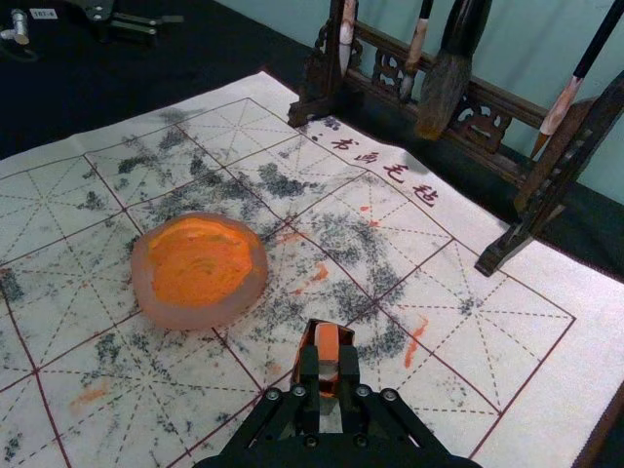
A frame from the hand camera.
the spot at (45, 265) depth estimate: 28.3 cm
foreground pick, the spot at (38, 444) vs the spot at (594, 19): the spot at (38, 444)
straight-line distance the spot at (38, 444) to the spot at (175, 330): 9.0 cm
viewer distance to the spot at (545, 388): 23.3 cm
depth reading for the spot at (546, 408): 22.5 cm
